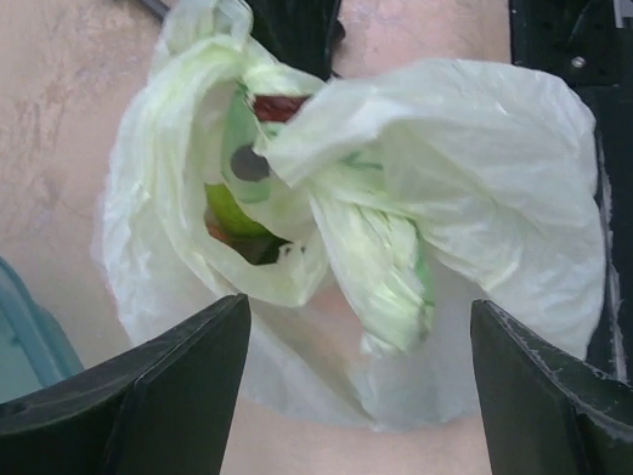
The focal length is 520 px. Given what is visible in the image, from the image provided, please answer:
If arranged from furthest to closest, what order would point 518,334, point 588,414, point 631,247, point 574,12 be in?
point 574,12
point 631,247
point 518,334
point 588,414

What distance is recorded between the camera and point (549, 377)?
8.5 centimetres

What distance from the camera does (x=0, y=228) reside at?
422 millimetres

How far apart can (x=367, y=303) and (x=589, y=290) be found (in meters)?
0.07

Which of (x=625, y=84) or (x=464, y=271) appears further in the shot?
(x=625, y=84)

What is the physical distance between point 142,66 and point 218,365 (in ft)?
1.24

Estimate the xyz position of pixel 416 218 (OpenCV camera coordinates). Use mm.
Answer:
(28, -5, 143)

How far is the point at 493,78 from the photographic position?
0.14 meters

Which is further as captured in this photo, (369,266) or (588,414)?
(369,266)

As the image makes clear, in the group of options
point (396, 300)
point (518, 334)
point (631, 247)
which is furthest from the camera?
point (631, 247)

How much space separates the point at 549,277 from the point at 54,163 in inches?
15.51

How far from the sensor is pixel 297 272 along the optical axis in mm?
216

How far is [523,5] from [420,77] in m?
0.34

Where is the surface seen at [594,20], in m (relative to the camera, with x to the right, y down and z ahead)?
(0.221, -0.173, 0.384)

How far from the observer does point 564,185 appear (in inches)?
5.37

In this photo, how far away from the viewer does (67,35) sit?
0.46 metres

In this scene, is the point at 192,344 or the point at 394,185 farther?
the point at 394,185

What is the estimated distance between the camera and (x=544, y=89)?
14.6 centimetres

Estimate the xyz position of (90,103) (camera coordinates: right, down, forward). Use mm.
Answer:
(-178, -107, 438)

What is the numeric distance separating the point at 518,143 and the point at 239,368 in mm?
94

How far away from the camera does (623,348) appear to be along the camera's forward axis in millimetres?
333

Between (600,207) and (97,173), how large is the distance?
1.250 feet

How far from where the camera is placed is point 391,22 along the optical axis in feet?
1.38
